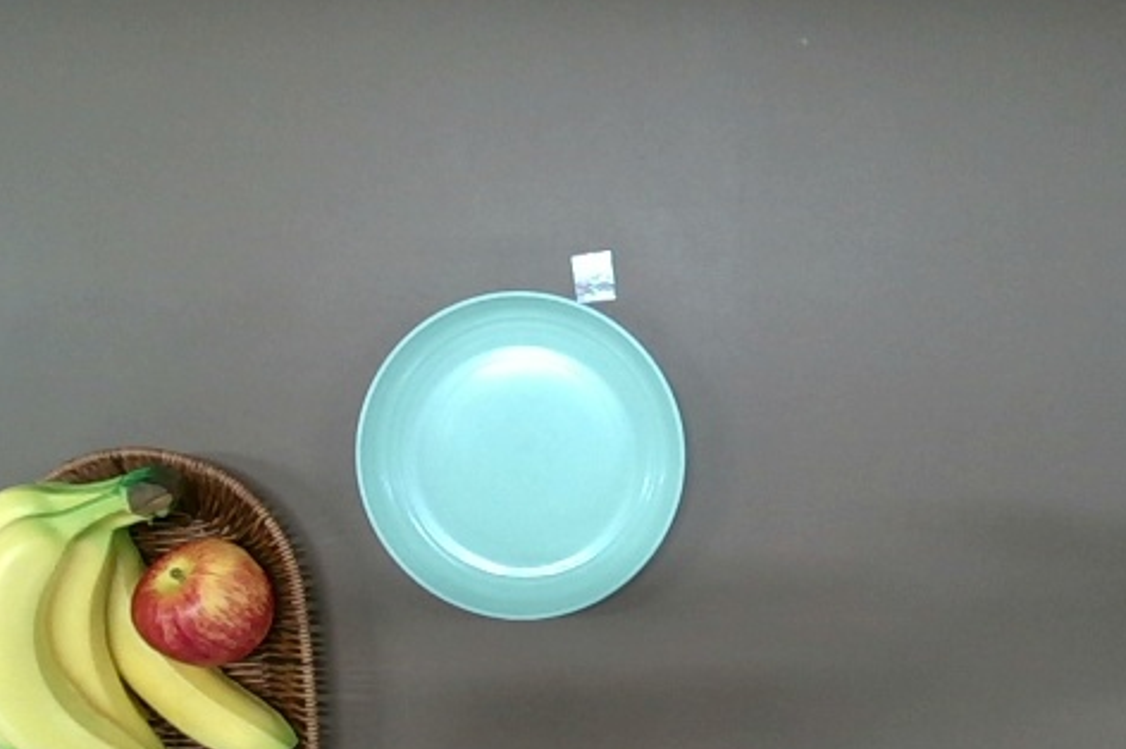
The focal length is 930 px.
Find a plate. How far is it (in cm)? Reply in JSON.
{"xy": [523, 432], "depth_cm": 57.2}
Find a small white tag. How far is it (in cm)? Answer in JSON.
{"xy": [592, 268], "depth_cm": 56.4}
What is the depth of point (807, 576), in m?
0.576
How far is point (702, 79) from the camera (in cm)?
55.0
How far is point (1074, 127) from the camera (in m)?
0.541
